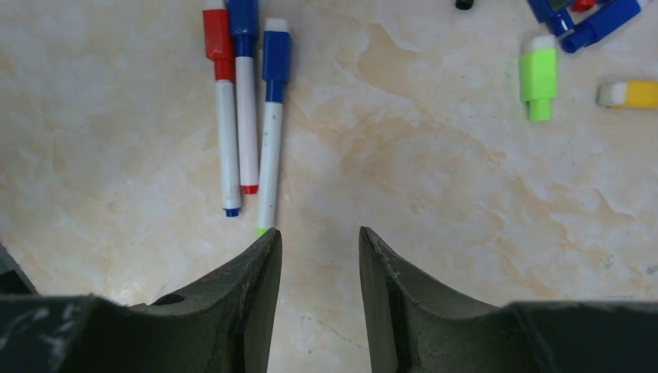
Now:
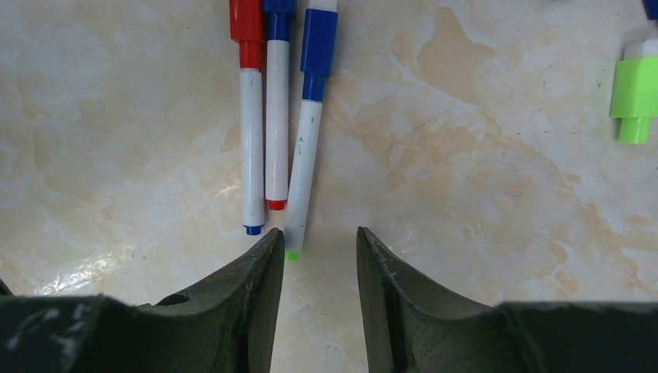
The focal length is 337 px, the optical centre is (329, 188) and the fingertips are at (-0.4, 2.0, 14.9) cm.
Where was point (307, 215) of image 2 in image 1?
[276, 197]
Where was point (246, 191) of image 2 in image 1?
[224, 180]
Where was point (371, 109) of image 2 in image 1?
[323, 108]
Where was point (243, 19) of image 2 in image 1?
[215, 41]
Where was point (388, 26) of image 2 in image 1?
[331, 40]
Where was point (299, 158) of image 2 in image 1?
[266, 149]
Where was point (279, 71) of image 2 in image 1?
[246, 81]
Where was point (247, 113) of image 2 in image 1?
[222, 116]
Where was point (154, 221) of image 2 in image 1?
[150, 211]
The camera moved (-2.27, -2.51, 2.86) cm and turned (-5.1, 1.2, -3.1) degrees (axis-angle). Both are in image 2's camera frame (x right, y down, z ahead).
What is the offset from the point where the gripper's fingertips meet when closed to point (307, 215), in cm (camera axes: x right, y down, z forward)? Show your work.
Same point in image 1: (276, 197)
Lens distortion: small
Corrected for the turn = (276, 197) rotated by (5.1, -1.2, 3.1) degrees = (269, 164)
Parallax in y = 164 - 215 = -51 px
Pixels from centre = 164 - 188 = -24 px
Depth = (focal length * move down - pixels from centre * move ahead) / parallax = (337 * (-2.51) - (-24) * 2.86) / (-51) = (-845.87 - (-68.64)) / (-51) = -777.23 / (-51) = 15.2 cm
Right of the camera = (x - centre x) * depth / focal length = (307 - 329) * 15.2 / 337 = -1.0 cm
Down from the camera = (y - centre y) * depth / focal length = (215 - 188) * 15.2 / 337 = 1.2 cm
Offset = (right, down, depth) - fingertips = (-1.0, 1.2, 15.2) - (-0.4, 2.0, 14.9) = (-0.6, -0.8, 0.3) cm
Between the fingers? maybe
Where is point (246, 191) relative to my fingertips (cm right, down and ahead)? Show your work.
Same point in image 1: (224, 180)
Lens distortion: small
Corrected for the turn = (224, 180) rotated by (5.1, -1.2, 3.1) degrees = (217, 144)
Parallax in y = 144 - 191 = -47 px
Pixels from centre = 144 - 188 = -44 px
Depth = (focal length * move down - pixels from centre * move ahead) / parallax = (337 * (-2.51) - (-44) * 2.86) / (-47) = (-845.87 - (-125.84)) / (-47) = -720.03 / (-47) = 15.3 cm
Right of the camera = (x - centre x) * depth / focal length = (246 - 329) * 15.3 / 337 = -3.8 cm
Down from the camera = (y - centre y) * depth / focal length = (191 - 188) * 15.3 / 337 = 0.1 cm
Offset = (right, down, depth) - fingertips = (-3.8, 0.1, 15.3) - (-0.4, 2.0, 14.9) = (-3.4, -1.9, 0.4) cm
Between the fingers? no
